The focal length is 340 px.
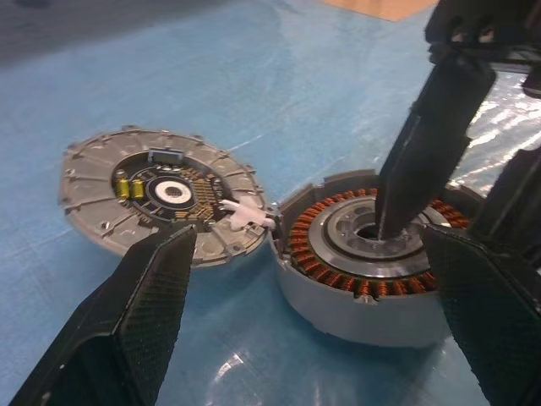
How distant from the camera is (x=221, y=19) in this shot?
454 millimetres

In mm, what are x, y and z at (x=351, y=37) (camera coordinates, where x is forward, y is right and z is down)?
(399, 97, -201)

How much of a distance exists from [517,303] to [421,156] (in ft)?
0.23

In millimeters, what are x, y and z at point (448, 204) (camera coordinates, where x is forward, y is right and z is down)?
(148, 79, 0)

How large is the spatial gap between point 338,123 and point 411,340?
0.18m

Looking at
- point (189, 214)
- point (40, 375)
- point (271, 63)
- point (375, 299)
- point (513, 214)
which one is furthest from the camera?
point (271, 63)

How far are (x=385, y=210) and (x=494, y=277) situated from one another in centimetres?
5.9

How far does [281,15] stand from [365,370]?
18.30 inches

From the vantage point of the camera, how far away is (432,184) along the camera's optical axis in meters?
0.13

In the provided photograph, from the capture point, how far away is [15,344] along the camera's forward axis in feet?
0.47

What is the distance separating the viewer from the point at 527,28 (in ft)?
0.27

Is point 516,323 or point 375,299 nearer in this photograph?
point 516,323

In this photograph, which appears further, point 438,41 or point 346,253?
point 346,253

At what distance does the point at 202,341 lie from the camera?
14.5 cm

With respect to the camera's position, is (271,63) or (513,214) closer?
(513,214)

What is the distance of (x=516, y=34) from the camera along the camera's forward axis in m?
0.08

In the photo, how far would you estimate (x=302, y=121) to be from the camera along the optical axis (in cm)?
26.9

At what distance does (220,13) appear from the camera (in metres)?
0.47

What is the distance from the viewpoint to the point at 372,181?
171mm

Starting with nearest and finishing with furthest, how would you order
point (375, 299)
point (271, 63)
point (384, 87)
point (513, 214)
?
point (513, 214) → point (375, 299) → point (384, 87) → point (271, 63)

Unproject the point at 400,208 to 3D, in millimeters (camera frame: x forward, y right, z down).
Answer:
(127, 49, 2)

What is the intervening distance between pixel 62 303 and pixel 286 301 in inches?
4.21

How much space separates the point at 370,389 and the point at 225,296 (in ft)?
0.24
